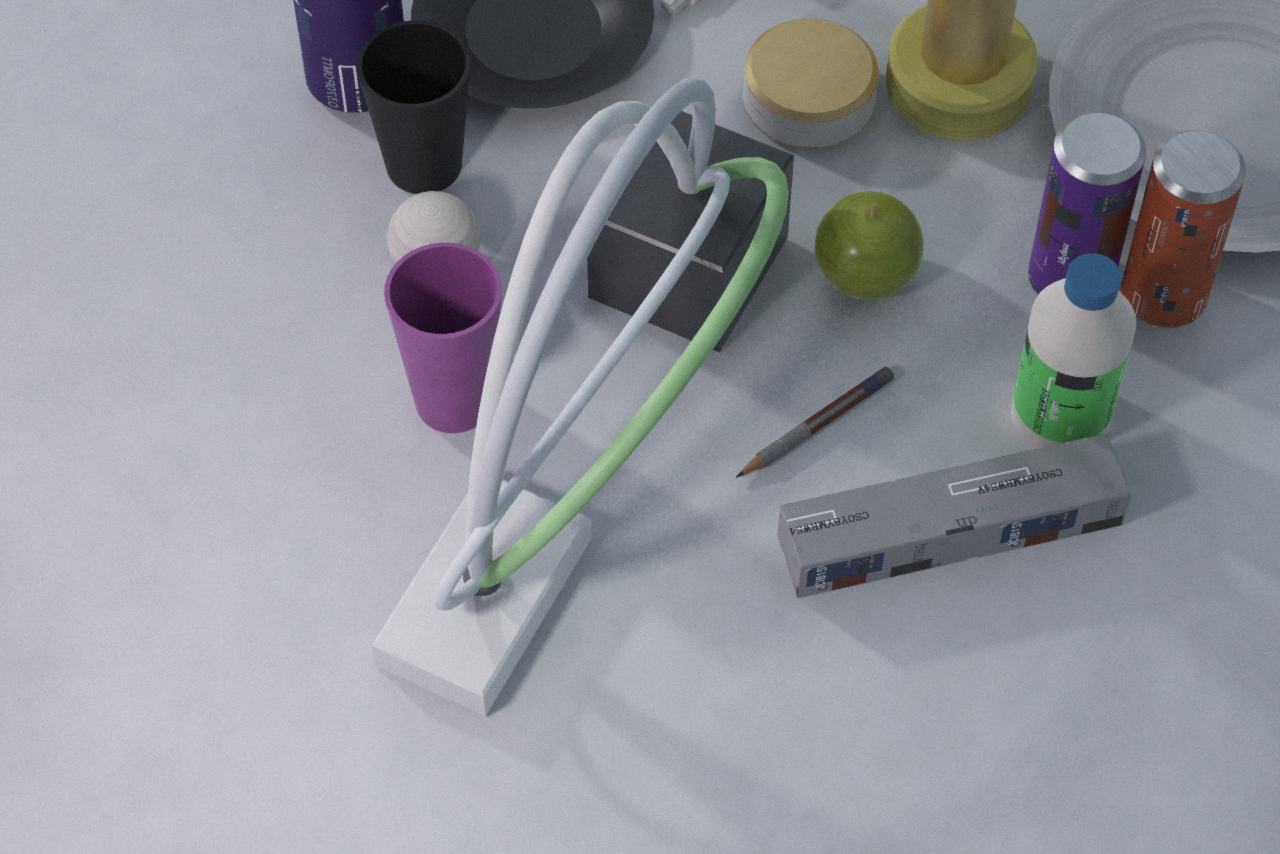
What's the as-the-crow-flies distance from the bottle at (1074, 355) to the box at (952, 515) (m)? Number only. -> 0.11
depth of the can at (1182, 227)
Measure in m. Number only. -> 1.60
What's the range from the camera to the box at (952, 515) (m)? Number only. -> 1.58
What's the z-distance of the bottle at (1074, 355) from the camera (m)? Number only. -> 1.56
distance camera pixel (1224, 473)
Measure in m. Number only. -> 1.64
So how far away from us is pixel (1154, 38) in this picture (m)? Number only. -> 1.81
